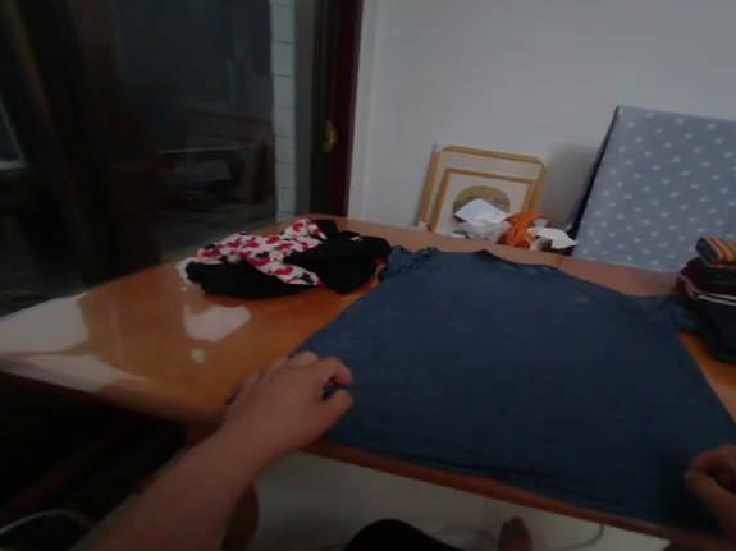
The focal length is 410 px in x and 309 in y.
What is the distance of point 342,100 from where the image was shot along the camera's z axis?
4.808 feet

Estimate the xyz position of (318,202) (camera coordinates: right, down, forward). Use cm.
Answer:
(-18.8, -39.7, 172.8)

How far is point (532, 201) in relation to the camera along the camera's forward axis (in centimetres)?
159.9

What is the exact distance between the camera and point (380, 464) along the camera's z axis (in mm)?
405

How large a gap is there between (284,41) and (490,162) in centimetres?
89.2

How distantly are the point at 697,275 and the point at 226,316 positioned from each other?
877 millimetres

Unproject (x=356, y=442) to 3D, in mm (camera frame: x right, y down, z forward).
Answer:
(-7, 216, 420)

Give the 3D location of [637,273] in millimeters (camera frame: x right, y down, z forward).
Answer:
(642, -6, 867)

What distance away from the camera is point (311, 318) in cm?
67.0

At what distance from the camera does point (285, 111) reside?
61.59 inches

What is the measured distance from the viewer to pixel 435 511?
1.034 meters

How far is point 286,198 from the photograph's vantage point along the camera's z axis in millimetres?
1762

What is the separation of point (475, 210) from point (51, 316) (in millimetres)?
1372

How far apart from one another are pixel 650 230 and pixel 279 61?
154.5 cm

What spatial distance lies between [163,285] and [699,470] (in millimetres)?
762

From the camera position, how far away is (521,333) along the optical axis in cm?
58.4

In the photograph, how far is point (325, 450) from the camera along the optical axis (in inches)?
16.58
